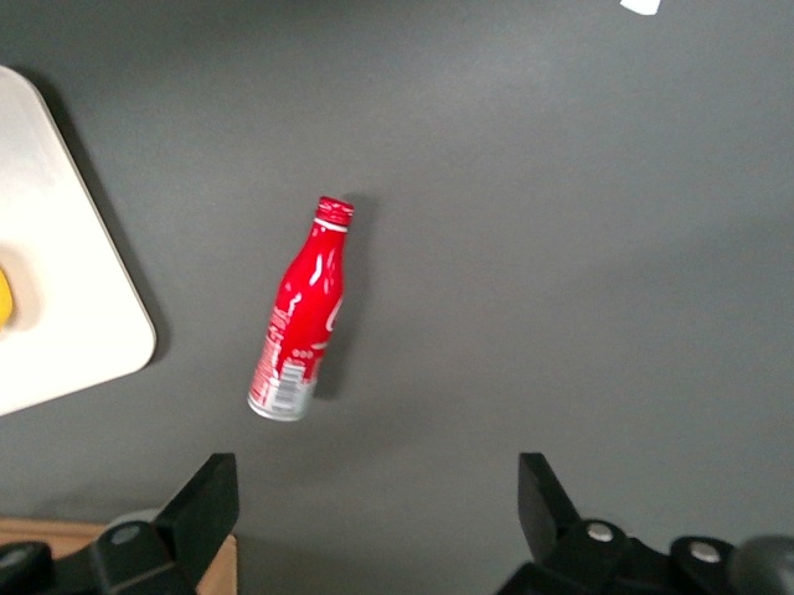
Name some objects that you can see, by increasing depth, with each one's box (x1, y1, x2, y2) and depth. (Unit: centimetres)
red bottle: [248, 197, 354, 421], 36.9 cm
yellow object: [0, 270, 14, 328], 41.0 cm
white cutting board: [0, 67, 155, 415], 42.3 cm

